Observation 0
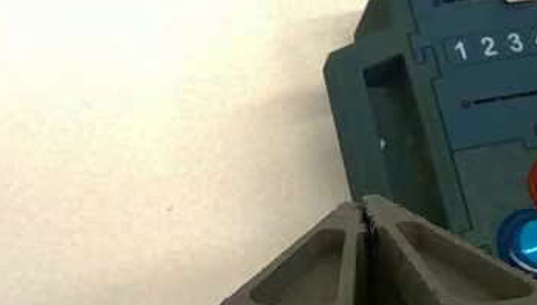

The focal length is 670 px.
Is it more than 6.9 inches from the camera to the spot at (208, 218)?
Yes
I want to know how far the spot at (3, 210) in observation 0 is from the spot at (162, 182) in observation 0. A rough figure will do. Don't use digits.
Three inches
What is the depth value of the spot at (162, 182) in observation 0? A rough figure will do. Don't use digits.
Fifteen inches
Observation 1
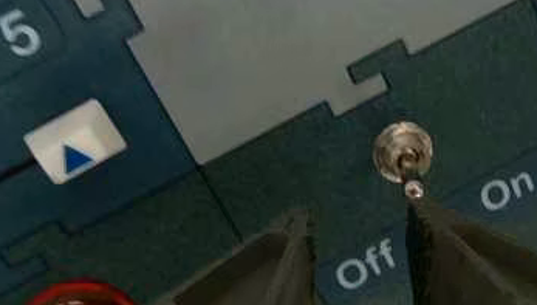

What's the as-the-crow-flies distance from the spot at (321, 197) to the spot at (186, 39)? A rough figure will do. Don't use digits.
Two inches
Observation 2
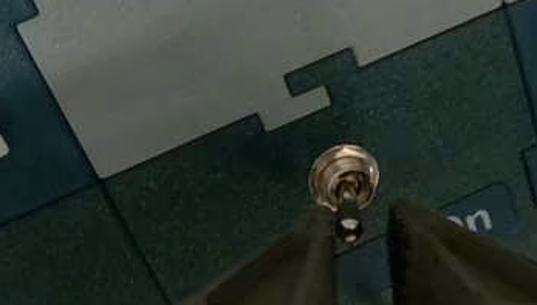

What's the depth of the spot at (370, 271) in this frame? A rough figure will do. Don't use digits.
Seven inches
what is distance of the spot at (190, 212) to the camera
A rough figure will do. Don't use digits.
Six inches
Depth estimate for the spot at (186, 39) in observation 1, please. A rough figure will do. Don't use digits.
Six inches
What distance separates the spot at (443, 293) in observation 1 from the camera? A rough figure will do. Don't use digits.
Four inches
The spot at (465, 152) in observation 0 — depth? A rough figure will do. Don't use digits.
Twelve inches
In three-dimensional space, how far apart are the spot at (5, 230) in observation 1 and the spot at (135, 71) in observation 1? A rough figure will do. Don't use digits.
Two inches
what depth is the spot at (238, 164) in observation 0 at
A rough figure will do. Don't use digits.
Fifteen inches
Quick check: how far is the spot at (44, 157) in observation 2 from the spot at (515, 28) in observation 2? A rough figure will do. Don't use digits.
Four inches
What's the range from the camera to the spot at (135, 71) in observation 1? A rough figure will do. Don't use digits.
Seven inches
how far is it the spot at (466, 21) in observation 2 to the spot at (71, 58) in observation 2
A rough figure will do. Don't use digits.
Three inches
